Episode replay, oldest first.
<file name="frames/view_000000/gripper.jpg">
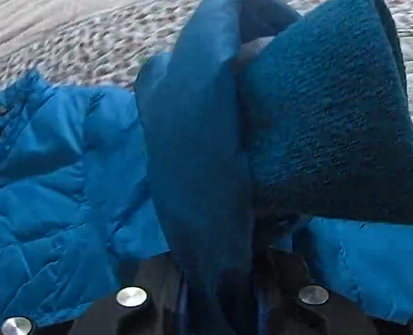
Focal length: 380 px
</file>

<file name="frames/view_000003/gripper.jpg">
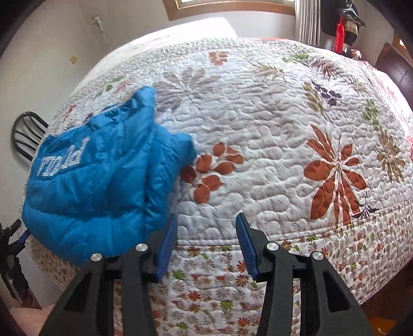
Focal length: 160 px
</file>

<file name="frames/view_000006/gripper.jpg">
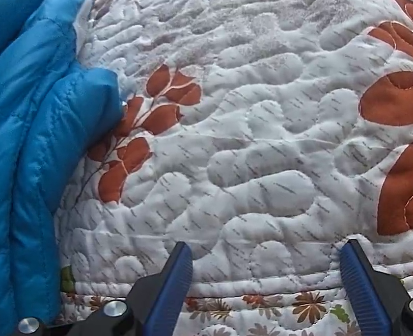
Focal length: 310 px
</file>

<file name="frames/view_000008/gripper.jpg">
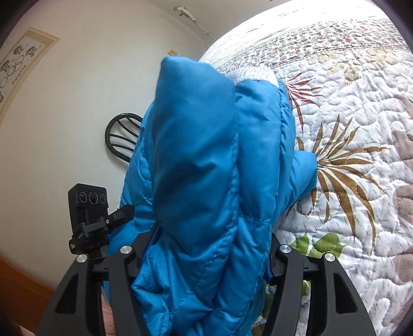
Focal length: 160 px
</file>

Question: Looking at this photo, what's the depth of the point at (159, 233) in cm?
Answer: 8.8 cm

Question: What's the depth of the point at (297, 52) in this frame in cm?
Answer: 18.4 cm

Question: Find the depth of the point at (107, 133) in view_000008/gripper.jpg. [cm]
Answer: 97.6 cm

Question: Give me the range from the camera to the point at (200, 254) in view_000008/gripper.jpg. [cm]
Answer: 6.4 cm

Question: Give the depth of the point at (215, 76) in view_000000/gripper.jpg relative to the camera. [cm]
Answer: 7.6 cm

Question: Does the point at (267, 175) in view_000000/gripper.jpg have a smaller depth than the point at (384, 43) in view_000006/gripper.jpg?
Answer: Yes

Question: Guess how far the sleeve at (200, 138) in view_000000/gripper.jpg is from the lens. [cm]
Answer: 8.0 cm

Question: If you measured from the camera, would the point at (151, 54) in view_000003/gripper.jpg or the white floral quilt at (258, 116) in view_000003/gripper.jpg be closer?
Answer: The white floral quilt at (258, 116) in view_000003/gripper.jpg

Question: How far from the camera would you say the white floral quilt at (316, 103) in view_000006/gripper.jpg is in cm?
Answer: 13.1 cm

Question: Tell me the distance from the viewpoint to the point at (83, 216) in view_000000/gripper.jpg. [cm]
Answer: 27.5 cm

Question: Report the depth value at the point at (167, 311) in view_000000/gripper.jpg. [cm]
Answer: 7.9 cm

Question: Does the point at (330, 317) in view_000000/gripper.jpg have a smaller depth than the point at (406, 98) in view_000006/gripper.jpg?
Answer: Yes

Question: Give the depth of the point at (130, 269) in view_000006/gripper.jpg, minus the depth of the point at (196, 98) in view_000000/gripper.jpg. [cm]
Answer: 5.8 cm

